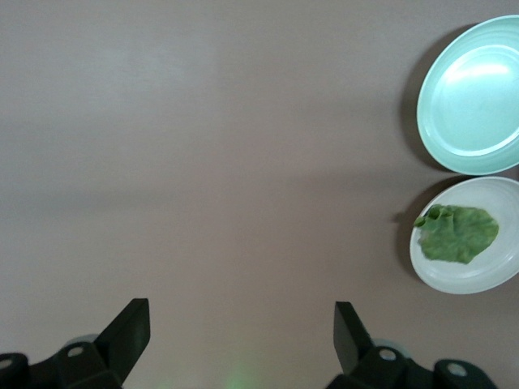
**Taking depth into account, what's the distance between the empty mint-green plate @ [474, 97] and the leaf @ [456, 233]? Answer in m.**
0.199 m

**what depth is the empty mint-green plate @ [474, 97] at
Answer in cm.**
42.4 cm

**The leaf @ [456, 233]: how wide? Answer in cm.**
11.7 cm

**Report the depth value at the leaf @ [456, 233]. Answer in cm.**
47.7 cm

